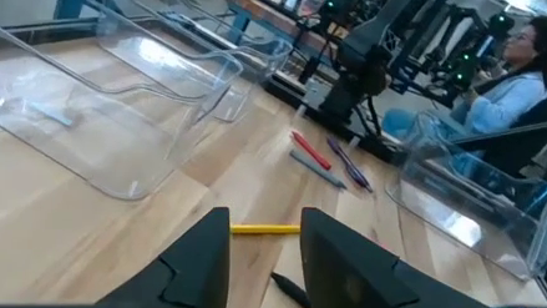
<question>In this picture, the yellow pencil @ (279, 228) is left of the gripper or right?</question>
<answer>right</answer>
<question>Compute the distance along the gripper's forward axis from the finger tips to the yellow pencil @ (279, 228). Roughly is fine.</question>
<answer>approx. 24 cm</answer>
